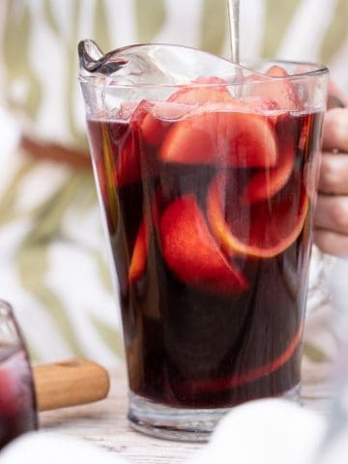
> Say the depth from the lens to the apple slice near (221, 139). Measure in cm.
84.8 centimetres
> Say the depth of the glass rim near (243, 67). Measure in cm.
86.3 centimetres
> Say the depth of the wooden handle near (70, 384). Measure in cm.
94.0 centimetres
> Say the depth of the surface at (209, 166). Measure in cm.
85.1 centimetres
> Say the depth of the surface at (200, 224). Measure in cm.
85.4 centimetres
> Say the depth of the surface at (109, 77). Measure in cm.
88.4 centimetres
